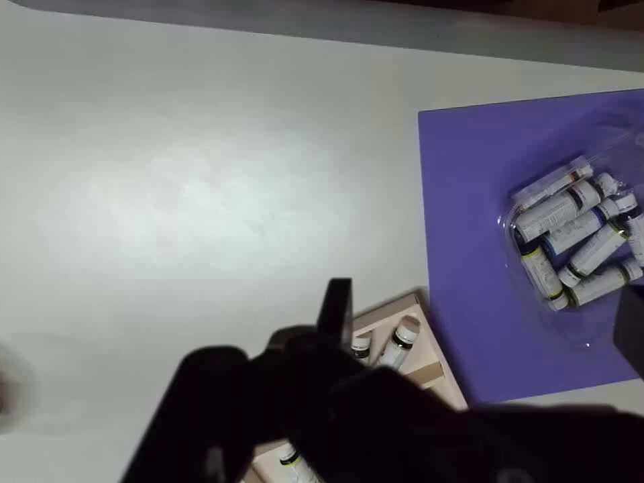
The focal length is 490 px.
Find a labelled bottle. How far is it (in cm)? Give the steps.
Pixel: (557, 210)
Endpoints: (518, 232), (614, 179)
Size in the image = sqrt((614 - 518)^2 + (232 - 179)^2) = 110 px
True size ≈ 10.2 cm
Distance from the camera = focal length * true size / size in the image = 490 * 10.2 / 110 = 45.4 cm
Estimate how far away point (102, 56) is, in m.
0.391
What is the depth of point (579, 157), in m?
0.466
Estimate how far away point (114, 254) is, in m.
0.448
